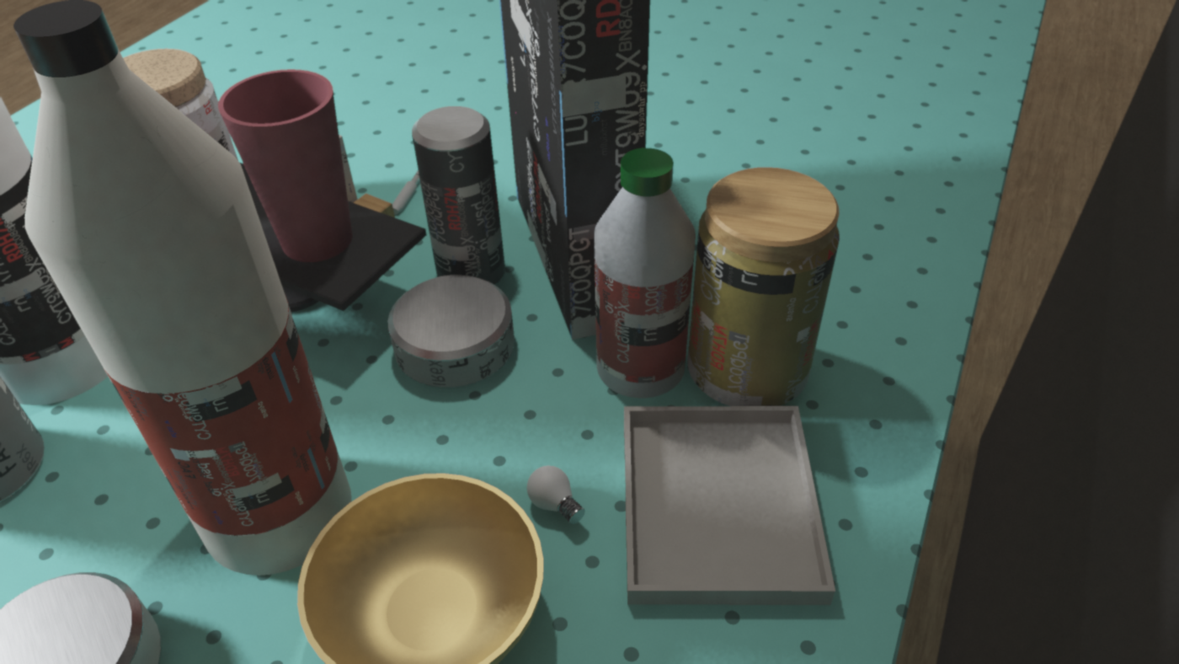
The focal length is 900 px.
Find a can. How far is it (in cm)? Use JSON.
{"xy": [460, 192], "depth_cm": 61.5}
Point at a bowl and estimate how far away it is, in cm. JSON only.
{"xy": [422, 575], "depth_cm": 50.8}
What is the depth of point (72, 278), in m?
0.363
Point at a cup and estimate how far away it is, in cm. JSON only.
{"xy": [293, 157], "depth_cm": 55.1}
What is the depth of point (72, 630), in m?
0.454
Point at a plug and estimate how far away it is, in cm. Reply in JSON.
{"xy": [406, 194], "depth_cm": 76.4}
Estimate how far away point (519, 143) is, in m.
0.698
